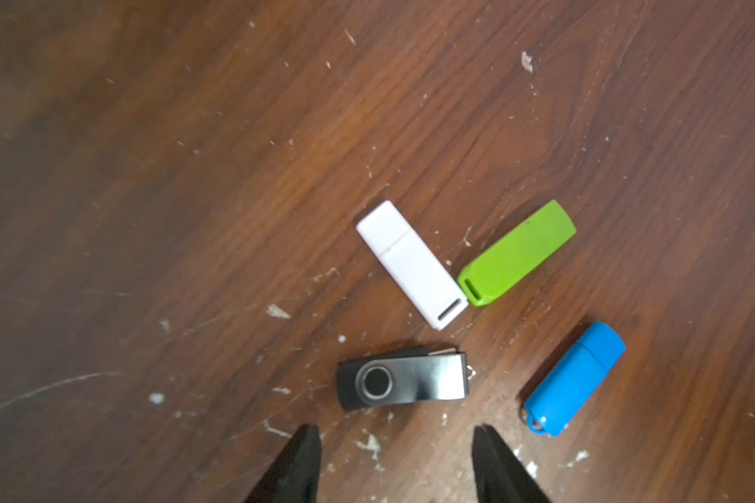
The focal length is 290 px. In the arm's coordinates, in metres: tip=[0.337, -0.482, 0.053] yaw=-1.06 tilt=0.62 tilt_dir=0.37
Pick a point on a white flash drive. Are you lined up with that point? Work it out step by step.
White flash drive: pixel (405, 256)
Where the gripper would land if lowered vertically: (394, 407)
Gap right in the image ≈ 0.004 m
Gap up in the image ≈ 0.055 m
Image right, in the arm's axes = (cos(yaw), sin(yaw)) = (cos(-1.06), sin(-1.06)) = (0.489, -0.872)
Image up, in the arm's axes = (-sin(yaw), cos(yaw)) = (0.872, 0.489)
Move = gap right × image right + gap up × image up = 0.004 × (0.489, -0.872) + 0.055 × (0.872, 0.489) = (0.050, 0.023) m
Goal = tip + move = (0.337, -0.482) + (0.050, 0.023) = (0.387, -0.459) m
Length of the move = √(0.050² + 0.023²) = 0.055 m
Lined up (within 0.02 m)? 0.055 ≥ 0.02, so no
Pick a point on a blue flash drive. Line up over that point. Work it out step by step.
Blue flash drive: pixel (580, 371)
Where the gripper would land if lowered vertically: (394, 407)
Gap right in the image ≈ 0.082 m
Gap up in the image ≈ 0.009 m
Image right, in the arm's axes = (cos(yaw), sin(yaw)) = (cos(-1.06), sin(-1.06)) = (0.489, -0.872)
Image up, in the arm's axes = (-sin(yaw), cos(yaw)) = (0.872, 0.489)
Move = gap right × image right + gap up × image up = 0.082 × (0.489, -0.872) + 0.009 × (0.872, 0.489) = (0.048, -0.067) m
Goal = tip + move = (0.337, -0.482) + (0.048, -0.067) = (0.385, -0.549) m
Length of the move = √(0.048² + (-0.067)²) = 0.082 m
Already lined up (within 0.02 m)? 0.082 ≥ 0.02, so no
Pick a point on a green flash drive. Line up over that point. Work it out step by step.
Green flash drive: pixel (543, 232)
Where the gripper would land if lowered vertically: (394, 407)
Gap right in the image ≈ 0.068 m
Gap up in the image ≈ 0.066 m
Image right, in the arm's axes = (cos(yaw), sin(yaw)) = (cos(-1.06), sin(-1.06)) = (0.489, -0.872)
Image up, in the arm's axes = (-sin(yaw), cos(yaw)) = (0.872, 0.489)
Move = gap right × image right + gap up × image up = 0.068 × (0.489, -0.872) + 0.066 × (0.872, 0.489) = (0.091, -0.027) m
Goal = tip + move = (0.337, -0.482) + (0.091, -0.027) = (0.428, -0.509) m
Length of the move = √(0.091² + (-0.027)²) = 0.095 m
Already lined up (within 0.02 m)? 0.095 ≥ 0.02, so no
